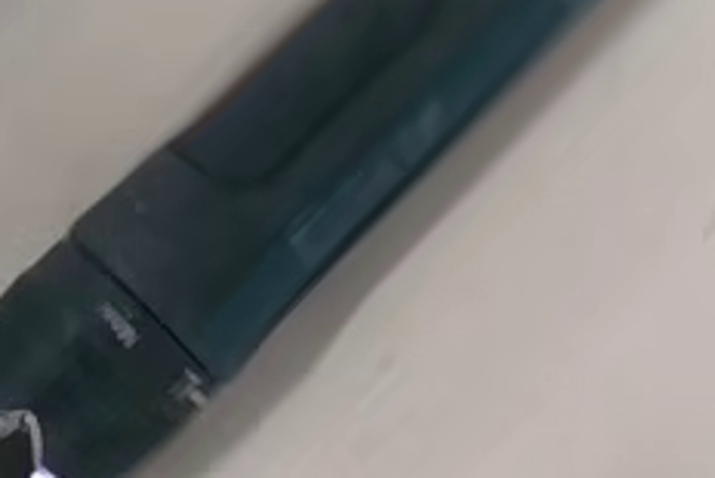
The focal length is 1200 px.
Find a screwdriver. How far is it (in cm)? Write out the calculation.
Pixel: (325, 140)
Edges: (263, 54), (405, 195)
Size in pixels = sqrt((405 - 263)^2 + (195 - 54)^2) = 200 px
True size ≈ 3.6 cm
Distance from the camera = focal length * true size / size in pixels = 1200 * 3.6 / 200 = 21.6 cm
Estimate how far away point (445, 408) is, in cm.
20.2
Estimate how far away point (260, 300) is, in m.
0.200
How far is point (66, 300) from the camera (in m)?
0.197
